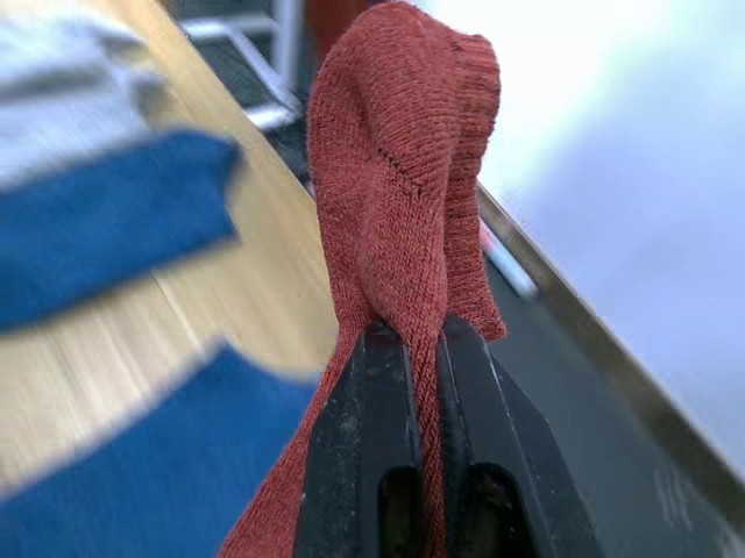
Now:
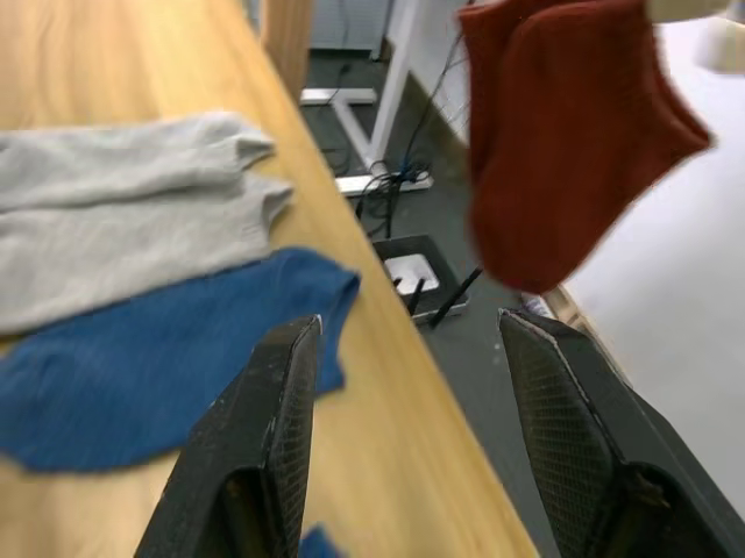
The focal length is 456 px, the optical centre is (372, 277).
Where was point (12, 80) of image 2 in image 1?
out of view
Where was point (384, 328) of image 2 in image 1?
[273, 191]
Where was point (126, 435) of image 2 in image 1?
[33, 298]
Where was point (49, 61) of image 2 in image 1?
out of view
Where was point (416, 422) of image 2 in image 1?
[309, 262]
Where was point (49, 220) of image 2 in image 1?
out of view
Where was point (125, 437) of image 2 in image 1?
[32, 300]
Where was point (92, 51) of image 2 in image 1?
out of view
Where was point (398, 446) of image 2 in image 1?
[295, 283]
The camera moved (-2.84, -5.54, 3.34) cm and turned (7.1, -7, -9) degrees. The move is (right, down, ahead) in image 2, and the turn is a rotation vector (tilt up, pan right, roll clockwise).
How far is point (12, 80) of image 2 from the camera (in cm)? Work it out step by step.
Same point in image 1: out of view, so can't triangulate
Depth ≈ 33.3 cm
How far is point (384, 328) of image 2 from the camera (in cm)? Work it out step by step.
Same point in image 1: (273, 191)
Lens distortion: small
Corrected for the turn = (273, 191) rotated by (-7.1, 7, 9) degrees = (341, 240)
Shift in y = 240 - 328 = -88 px
Pixels from centre = 240 - 277 = -37 px
Depth = (focal length × move down - pixels from centre × move ahead) / shift = (456 × (-5.54) - (-37) × 3.34) / (-88) = (-2526.24 - (-123.58)) / (-88) = -2402.66 / (-88) = 27.3 cm
